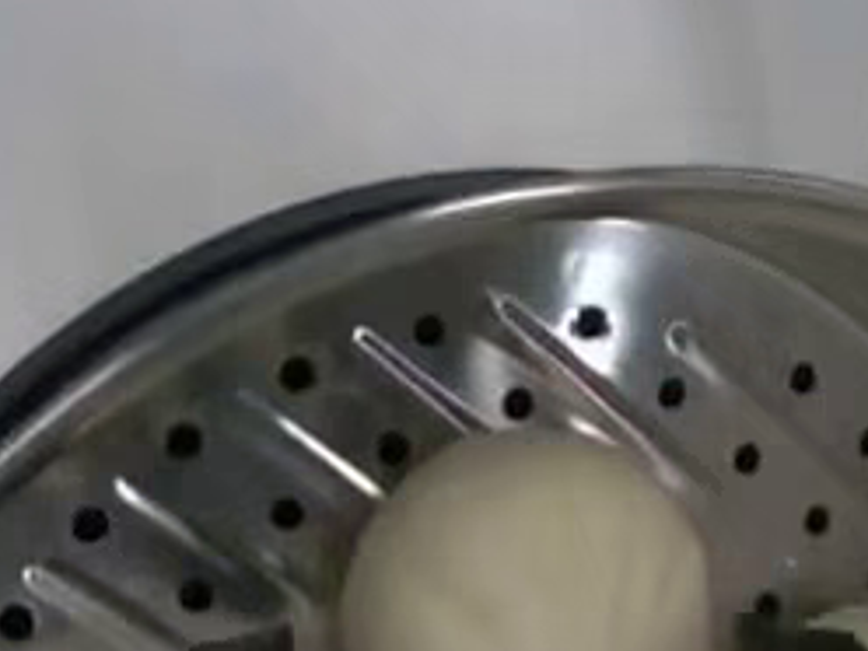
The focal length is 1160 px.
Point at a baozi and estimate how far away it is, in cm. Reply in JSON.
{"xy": [526, 575], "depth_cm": 23.6}
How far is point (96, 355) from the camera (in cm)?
18.5
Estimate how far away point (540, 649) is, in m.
0.234
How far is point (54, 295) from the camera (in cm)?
34.8
